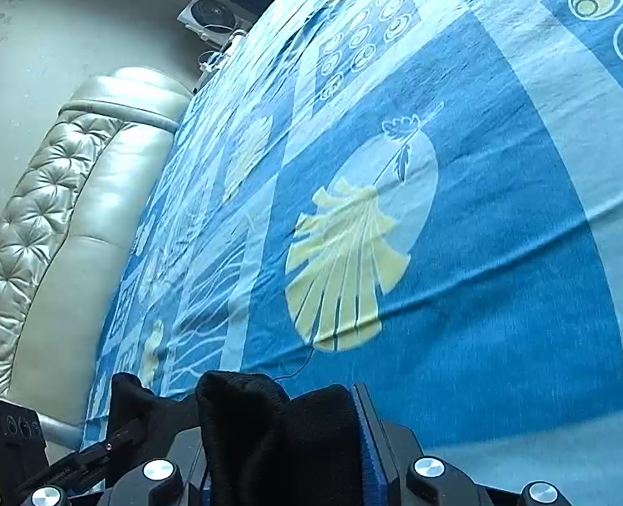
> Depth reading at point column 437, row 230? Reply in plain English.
The camera sees point column 437, row 230 at a depth of 6.4 inches.
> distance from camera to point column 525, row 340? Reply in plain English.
Seen from the camera, point column 525, row 340 lies at a depth of 4.3 inches.
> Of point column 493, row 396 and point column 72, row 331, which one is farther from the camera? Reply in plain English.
Of the two, point column 72, row 331 and point column 493, row 396, the farther is point column 72, row 331.
